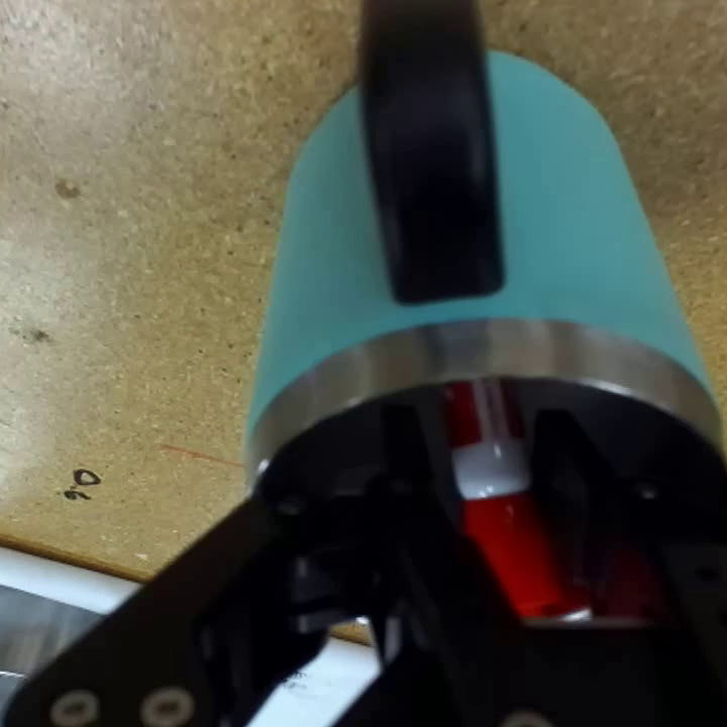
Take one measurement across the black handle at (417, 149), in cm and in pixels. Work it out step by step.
Physical size ≈ 1.8 cm
Endpoints: (368, 153), (493, 143)
Apparent size = √((493 − 368)² + (153 − 143)²) = 125 px
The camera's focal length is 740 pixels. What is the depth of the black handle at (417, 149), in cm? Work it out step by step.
Distance from the camera = focal length × physical size ÷ apparent size = 740 × 1.8 ÷ 125 = 10.7 cm
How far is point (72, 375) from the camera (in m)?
0.287
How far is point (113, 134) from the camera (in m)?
0.208
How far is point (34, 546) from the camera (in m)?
0.395
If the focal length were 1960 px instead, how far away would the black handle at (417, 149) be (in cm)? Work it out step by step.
Distance from the camera = focal length × physical size ÷ apparent size = 1960 × 1.8 ÷ 125 = 28.2 cm
